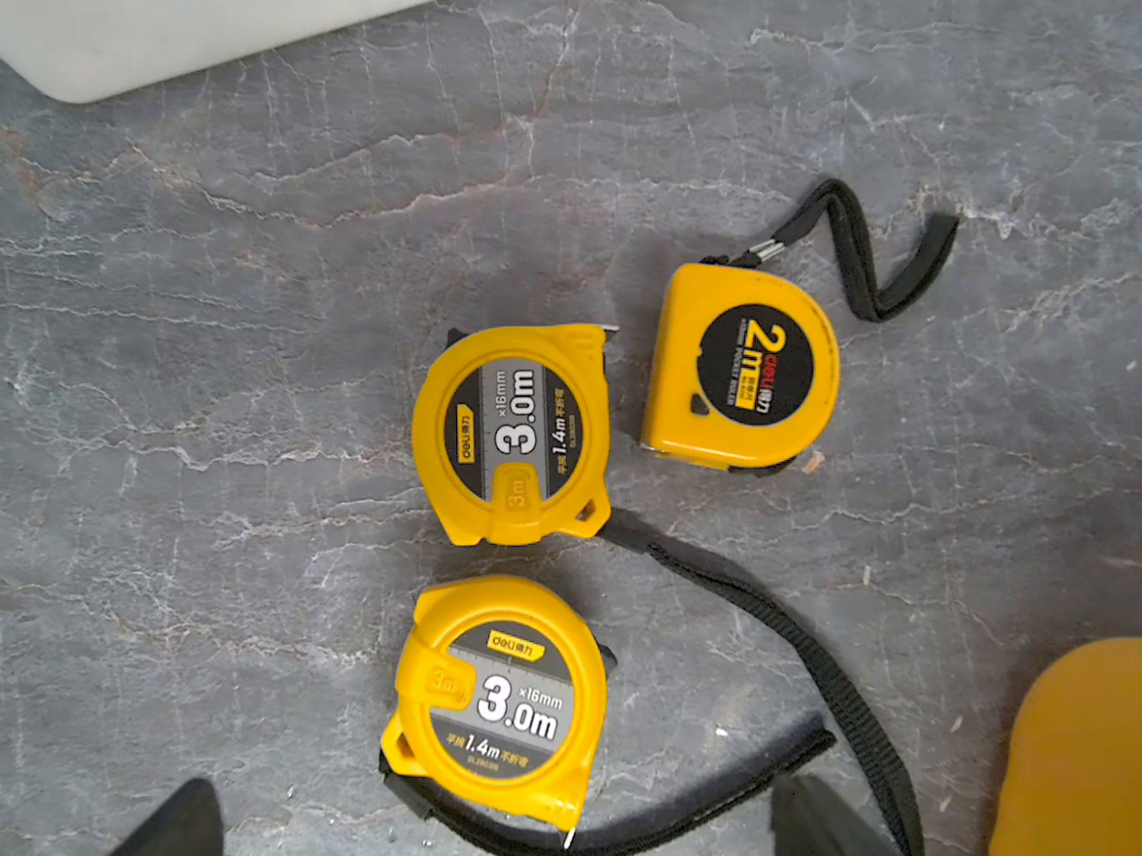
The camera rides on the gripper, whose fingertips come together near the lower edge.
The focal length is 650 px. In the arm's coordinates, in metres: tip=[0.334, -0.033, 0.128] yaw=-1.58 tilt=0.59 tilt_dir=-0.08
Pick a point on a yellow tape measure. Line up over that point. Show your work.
Yellow tape measure: pixel (496, 723)
Where the gripper would land: (475, 688)
Gap right in the image ≈ 0.006 m
Gap up in the image ≈ -0.010 m
Image right, in the arm's axes = (cos(yaw), sin(yaw)) = (cos(-1.58), sin(-1.58)) = (-0.009, -1.000)
Image up, in the arm's axes = (-sin(yaw), cos(yaw)) = (1.000, -0.009)
Move = gap right * image right + gap up * image up = 0.006 * (-0.009, -1.000) + (-0.010) * (1.000, -0.009) = (-0.010, -0.006) m
Goal = tip + move = (0.334, -0.033) + (-0.010, -0.006) = (0.324, -0.039) m
Length of the move = sqrt((-0.010)^2 + (-0.006)^2) = 0.012 m
Lined up to begin with (within 0.02 m)? 0.012 < 0.02, so yes
